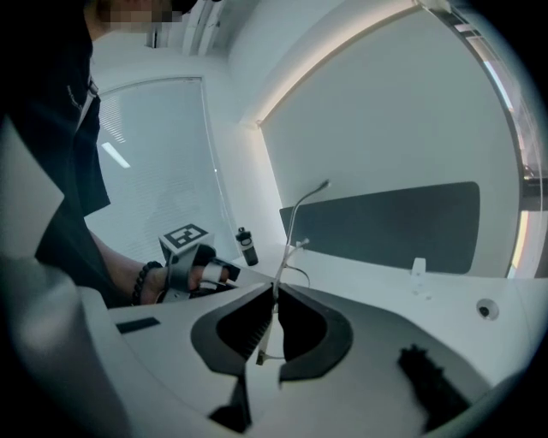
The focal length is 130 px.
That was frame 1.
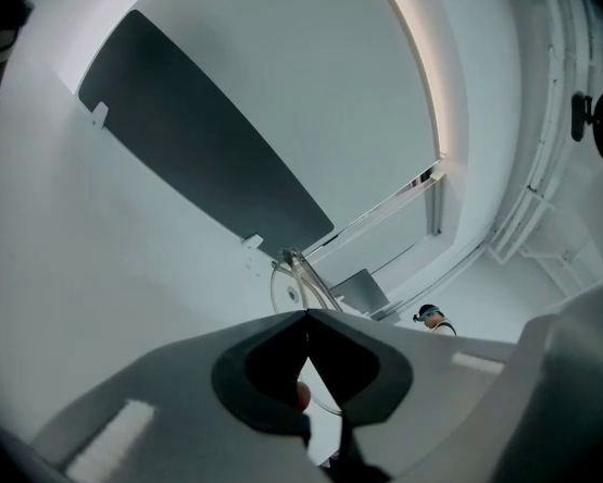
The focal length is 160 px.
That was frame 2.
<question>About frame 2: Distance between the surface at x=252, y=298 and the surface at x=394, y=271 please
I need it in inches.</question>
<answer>56.2 inches</answer>
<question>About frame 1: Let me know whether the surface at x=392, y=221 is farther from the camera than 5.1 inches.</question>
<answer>Yes</answer>
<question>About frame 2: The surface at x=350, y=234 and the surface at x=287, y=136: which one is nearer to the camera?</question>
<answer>That's the surface at x=287, y=136.</answer>
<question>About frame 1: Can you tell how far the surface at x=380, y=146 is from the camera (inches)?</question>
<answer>Roughly 15.4 inches.</answer>
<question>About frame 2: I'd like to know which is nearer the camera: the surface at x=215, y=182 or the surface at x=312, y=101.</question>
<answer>The surface at x=215, y=182 is closest.</answer>
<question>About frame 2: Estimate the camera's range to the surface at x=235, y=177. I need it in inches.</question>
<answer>About 14.4 inches from the camera.</answer>
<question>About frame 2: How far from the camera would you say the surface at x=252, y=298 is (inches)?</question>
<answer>Close to 15.8 inches.</answer>
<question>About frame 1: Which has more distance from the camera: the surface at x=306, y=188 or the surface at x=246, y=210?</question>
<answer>I think the surface at x=246, y=210.</answer>
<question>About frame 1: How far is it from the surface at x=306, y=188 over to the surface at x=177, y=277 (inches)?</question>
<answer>31.0 inches</answer>
